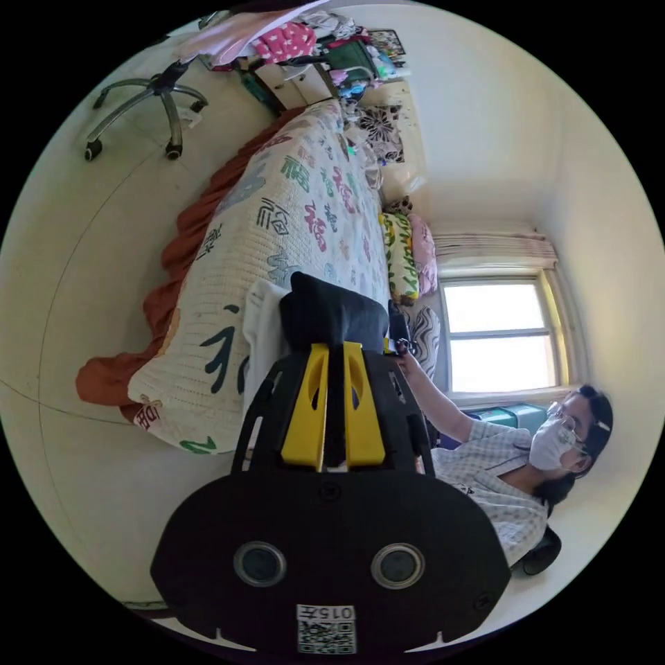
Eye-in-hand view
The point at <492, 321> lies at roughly 6.6 feet from the camera.
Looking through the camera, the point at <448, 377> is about 6.6 feet away.
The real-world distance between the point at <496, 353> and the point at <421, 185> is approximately 7.5 feet.
